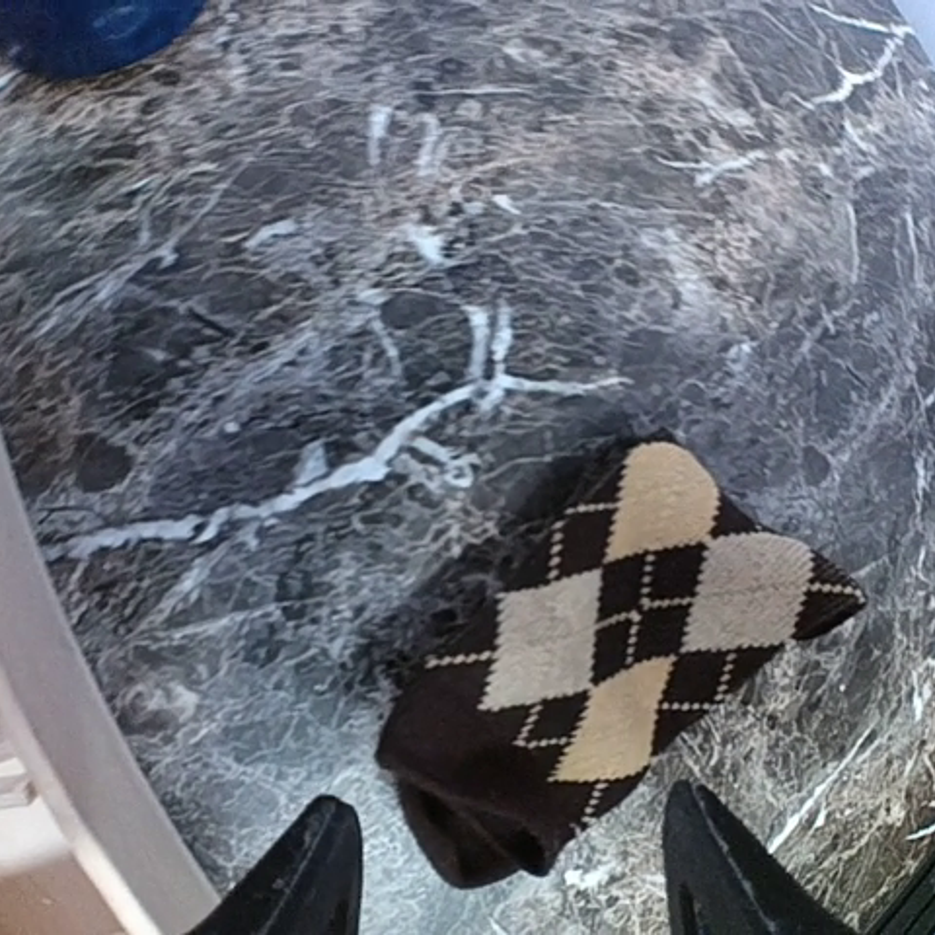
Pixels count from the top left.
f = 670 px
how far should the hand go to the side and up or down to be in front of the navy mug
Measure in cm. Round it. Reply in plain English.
13 centimetres to the left and 14 centimetres up, then it's aligned.
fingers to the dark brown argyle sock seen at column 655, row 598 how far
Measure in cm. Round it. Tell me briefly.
The dark brown argyle sock is 11 centimetres away.
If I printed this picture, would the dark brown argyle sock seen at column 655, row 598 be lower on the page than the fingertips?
No.
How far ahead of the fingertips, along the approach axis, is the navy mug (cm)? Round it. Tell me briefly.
Estimated 11 centimetres.
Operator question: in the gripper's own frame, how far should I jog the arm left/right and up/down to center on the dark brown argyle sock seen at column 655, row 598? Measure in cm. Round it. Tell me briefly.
It's 4 centimetres to the right and 3 centimetres down.
